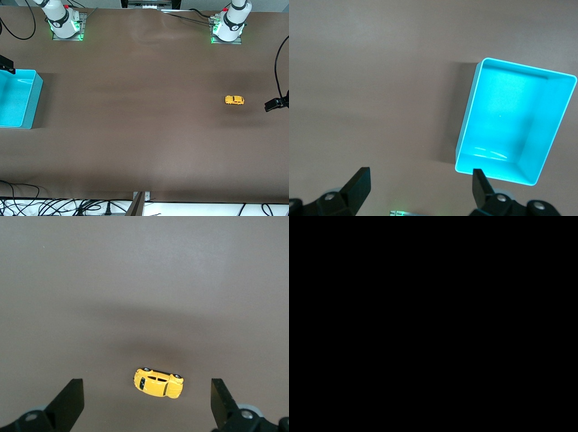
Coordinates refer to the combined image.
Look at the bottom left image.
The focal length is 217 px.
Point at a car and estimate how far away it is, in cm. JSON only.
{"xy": [158, 382], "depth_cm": 44.0}
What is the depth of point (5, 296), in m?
0.465
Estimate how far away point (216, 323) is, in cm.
45.7
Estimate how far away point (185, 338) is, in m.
0.463
